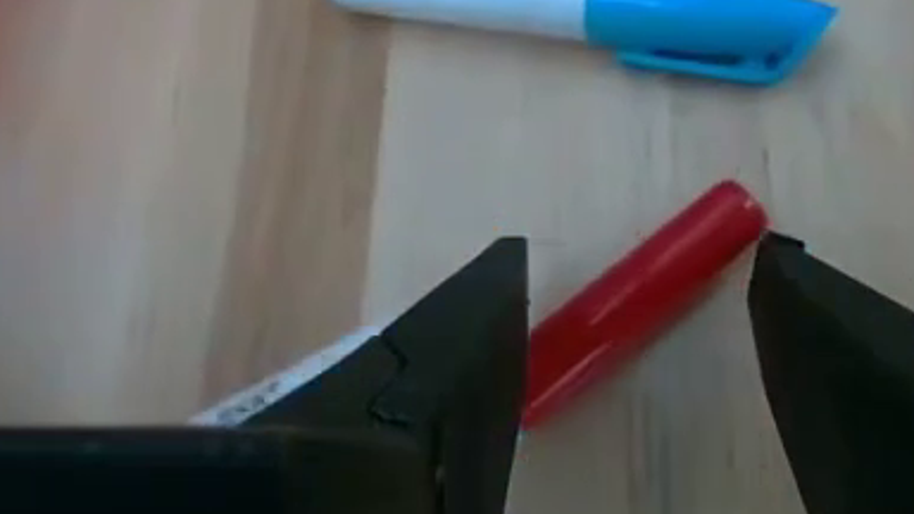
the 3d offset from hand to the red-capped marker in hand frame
Left 0.0 centimeters, down 0.4 centimeters and forward 0.3 centimeters
